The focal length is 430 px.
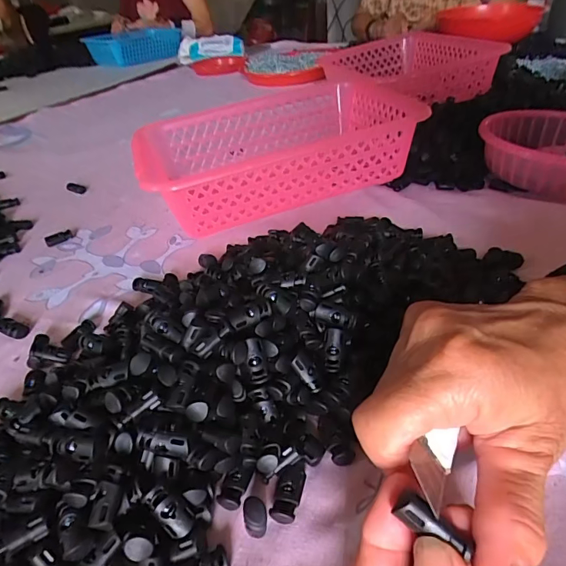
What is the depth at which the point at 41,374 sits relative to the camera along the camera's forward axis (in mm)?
301

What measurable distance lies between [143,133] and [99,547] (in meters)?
0.446

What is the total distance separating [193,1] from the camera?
1412 mm

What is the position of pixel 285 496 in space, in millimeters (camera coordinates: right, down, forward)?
(1, 110, 222)

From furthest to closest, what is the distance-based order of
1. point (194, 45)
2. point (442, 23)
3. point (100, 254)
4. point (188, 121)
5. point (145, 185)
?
point (194, 45), point (442, 23), point (188, 121), point (100, 254), point (145, 185)

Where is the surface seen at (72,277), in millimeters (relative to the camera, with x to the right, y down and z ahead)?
(-200, -5, 411)

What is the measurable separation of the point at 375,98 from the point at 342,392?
15.74 inches

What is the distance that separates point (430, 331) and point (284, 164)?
282mm

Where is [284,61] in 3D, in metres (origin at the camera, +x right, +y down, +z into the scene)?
(0.004, -0.482, 0.936)

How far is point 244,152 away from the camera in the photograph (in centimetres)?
57.2

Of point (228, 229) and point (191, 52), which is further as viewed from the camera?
point (191, 52)

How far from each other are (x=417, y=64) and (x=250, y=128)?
420 millimetres

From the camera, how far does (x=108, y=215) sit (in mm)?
508

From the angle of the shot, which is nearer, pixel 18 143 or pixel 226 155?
pixel 226 155

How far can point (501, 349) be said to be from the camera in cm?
16.6

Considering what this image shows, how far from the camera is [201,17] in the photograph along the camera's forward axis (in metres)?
1.458

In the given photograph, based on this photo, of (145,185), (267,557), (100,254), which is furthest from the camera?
(100,254)

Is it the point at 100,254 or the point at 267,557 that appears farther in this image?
the point at 100,254

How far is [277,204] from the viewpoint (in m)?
0.450

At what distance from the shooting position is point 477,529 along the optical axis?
0.477 ft

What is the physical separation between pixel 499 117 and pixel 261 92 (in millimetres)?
553

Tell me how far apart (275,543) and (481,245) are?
30.2 centimetres

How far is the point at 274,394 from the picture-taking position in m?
0.254
